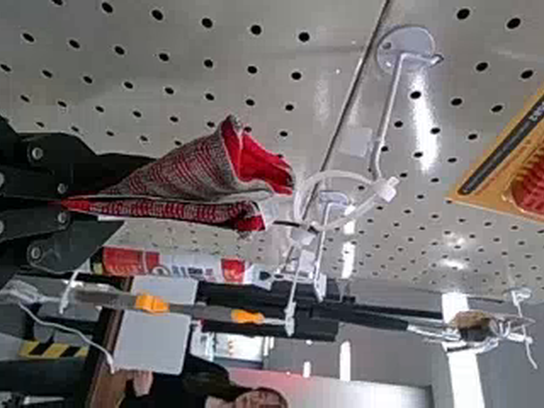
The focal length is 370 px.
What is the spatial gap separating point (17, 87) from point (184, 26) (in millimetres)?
151

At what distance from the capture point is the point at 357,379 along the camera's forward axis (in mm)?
2566

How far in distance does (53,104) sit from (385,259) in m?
0.40

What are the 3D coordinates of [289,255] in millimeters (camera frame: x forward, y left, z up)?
(501, -24, -70)

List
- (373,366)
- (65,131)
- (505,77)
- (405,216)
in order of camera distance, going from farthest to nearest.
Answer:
(373,366) > (405,216) > (65,131) > (505,77)

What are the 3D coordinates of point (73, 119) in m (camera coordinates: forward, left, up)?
(0.299, 0.162, 0.069)

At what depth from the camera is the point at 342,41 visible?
22.0 cm

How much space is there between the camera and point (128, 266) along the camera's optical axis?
0.30 metres

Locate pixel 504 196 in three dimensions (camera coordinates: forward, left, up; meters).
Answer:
(0.195, -0.124, 0.004)

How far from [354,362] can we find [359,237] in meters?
2.50

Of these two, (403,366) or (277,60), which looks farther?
(403,366)

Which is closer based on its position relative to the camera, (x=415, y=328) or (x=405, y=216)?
(x=405, y=216)

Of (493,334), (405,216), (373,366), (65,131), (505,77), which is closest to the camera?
(505,77)

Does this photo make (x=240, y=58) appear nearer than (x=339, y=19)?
No

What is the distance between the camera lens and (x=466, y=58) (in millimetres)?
220

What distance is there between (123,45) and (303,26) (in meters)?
0.12

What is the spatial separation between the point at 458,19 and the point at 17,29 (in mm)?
265

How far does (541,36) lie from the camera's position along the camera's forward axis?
20.5 centimetres

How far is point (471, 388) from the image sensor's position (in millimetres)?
2222

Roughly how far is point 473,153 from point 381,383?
2.67m

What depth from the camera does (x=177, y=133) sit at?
30.3 centimetres

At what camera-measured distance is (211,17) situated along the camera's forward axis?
0.21m

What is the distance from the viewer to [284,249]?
48.2cm
